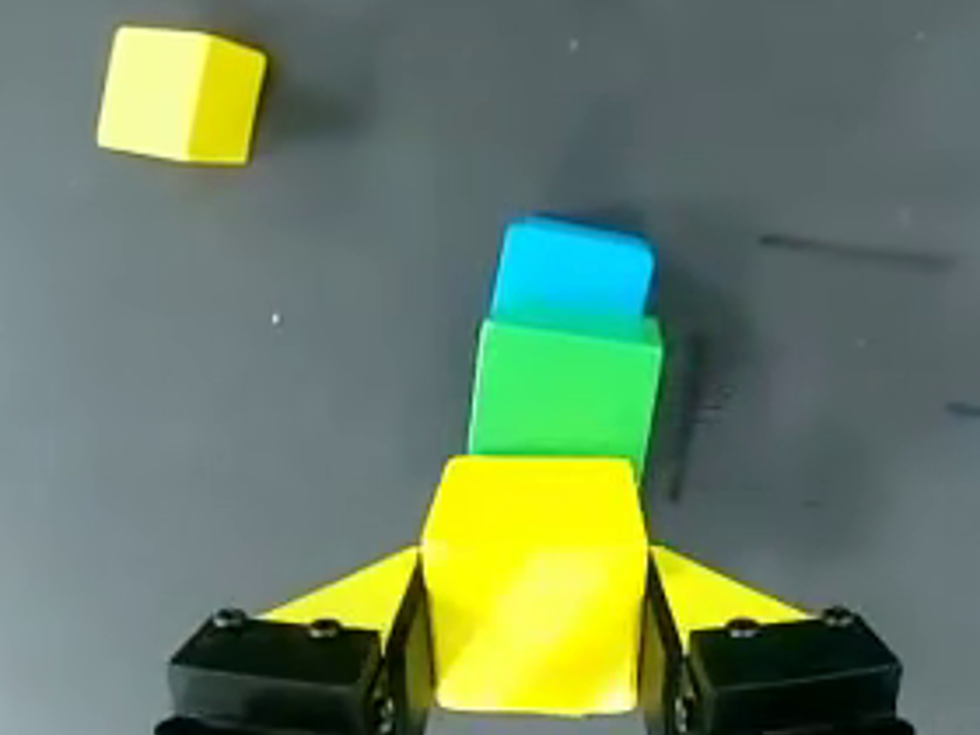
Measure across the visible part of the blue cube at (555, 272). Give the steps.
Real size ≈ 3.0 cm
Endpoints: (501, 264), (649, 287)
Size in the image = √((649 − 501)² + (287 − 264)²) = 150 px
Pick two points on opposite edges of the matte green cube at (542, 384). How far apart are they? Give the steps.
Real size ≈ 2.9 cm
Endpoints: (478, 376), (652, 398)
Size in the image = √((652 − 478)² + (398 − 376)²) = 175 px
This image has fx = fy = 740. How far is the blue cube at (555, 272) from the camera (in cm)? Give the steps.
Depth = focal length × real size / size in the image = 740 × 3.0 / 150 = 14.8 cm
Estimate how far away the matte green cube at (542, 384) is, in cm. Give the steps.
Depth = focal length × real size / size in the image = 740 × 2.9 / 175 = 12.3 cm
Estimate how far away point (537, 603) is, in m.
0.094
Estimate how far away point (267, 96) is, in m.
0.181
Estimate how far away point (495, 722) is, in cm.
19.9
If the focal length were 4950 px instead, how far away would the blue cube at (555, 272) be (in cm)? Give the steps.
Depth = focal length × real size / size in the image = 4950 × 3.0 / 150 = 99.0 cm
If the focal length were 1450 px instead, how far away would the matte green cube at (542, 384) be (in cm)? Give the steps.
Depth = focal length × real size / size in the image = 1450 × 2.9 / 175 = 24.0 cm
